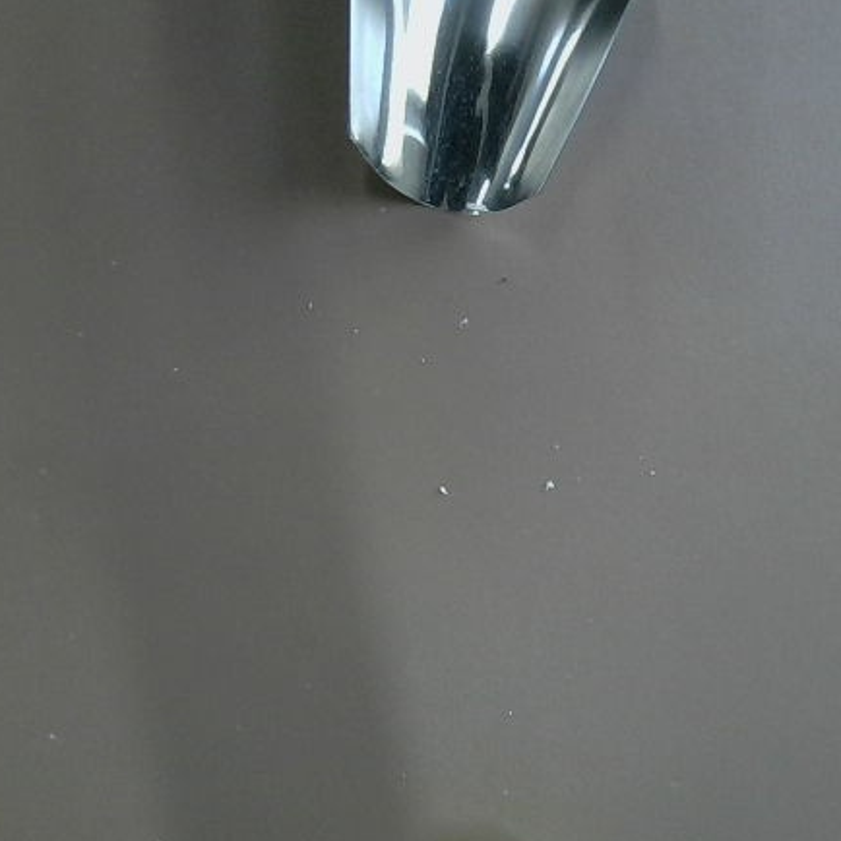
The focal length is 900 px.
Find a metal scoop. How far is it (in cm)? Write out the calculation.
Location: (485, 20)
Endpoints: (351, 65), (601, 65)
Size in the image = 601 − 351 = 250 px
Real size ≈ 8.3 cm
Depth = focal length × real size / size in the image = 900 × 8.3 / 250 = 29.9 cm
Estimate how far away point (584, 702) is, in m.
0.34
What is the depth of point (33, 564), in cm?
33.0
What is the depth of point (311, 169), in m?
0.32
